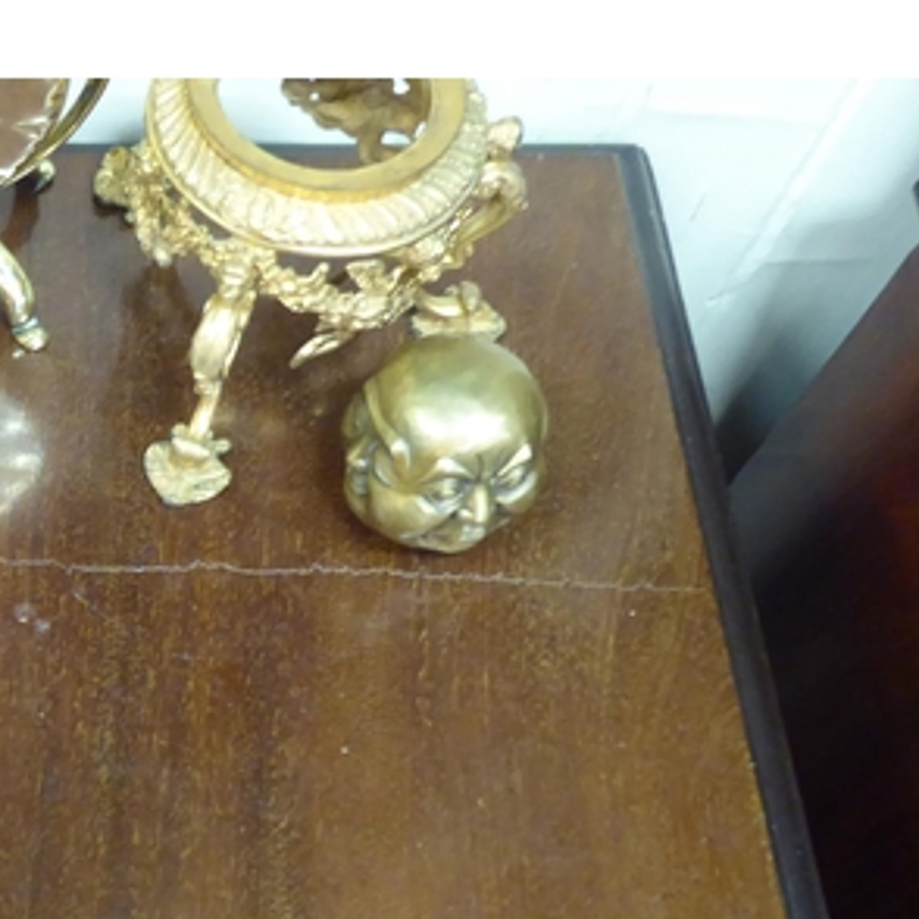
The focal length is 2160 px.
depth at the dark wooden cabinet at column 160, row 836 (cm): 77.4
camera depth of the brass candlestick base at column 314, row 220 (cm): 76.5
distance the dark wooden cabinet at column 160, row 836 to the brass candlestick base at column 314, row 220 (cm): 22.6
